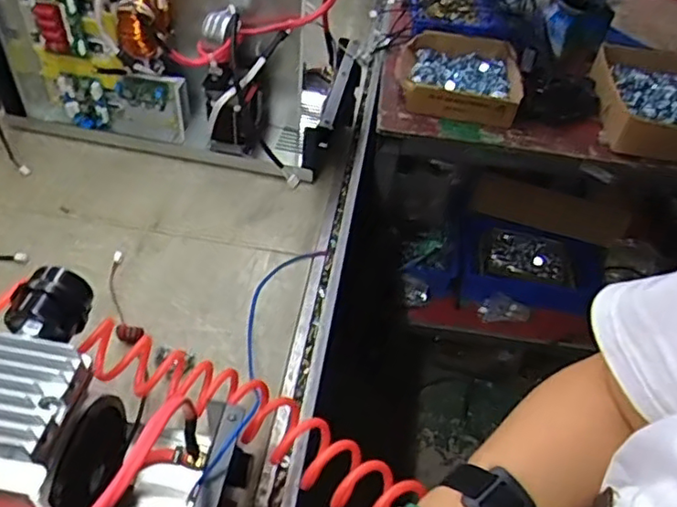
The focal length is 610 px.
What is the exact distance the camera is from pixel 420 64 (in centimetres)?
109.1

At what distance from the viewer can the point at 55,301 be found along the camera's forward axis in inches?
18.76

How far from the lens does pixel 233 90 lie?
83.4 cm

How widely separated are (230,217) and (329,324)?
22.8 cm

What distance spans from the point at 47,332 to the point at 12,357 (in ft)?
0.121

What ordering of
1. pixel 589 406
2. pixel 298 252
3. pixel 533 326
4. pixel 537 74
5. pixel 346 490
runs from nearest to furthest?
pixel 589 406
pixel 346 490
pixel 298 252
pixel 537 74
pixel 533 326

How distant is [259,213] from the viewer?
875 mm

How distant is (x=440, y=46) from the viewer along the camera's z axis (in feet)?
3.674

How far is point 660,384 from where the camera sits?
32.3 centimetres

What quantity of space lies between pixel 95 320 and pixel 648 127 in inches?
32.28

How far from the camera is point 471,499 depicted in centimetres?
37.4

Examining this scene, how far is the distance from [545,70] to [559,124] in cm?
13.7

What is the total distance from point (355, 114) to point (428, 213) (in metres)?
0.452

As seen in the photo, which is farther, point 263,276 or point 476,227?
point 476,227

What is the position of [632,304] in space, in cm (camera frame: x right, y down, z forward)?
(16.1, 2.8, 33.6)

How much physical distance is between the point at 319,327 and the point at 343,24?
75.4cm

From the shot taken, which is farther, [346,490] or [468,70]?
[468,70]

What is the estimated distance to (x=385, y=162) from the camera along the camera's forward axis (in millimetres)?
1028

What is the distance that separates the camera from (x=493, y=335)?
132.0 cm

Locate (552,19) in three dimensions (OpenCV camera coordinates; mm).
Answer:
(409, -447, 1157)

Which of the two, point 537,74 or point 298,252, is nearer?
point 298,252

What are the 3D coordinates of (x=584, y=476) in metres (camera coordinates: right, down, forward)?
(0.152, 0.138, 0.384)

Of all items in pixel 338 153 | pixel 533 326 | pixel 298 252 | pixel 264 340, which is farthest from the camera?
pixel 533 326
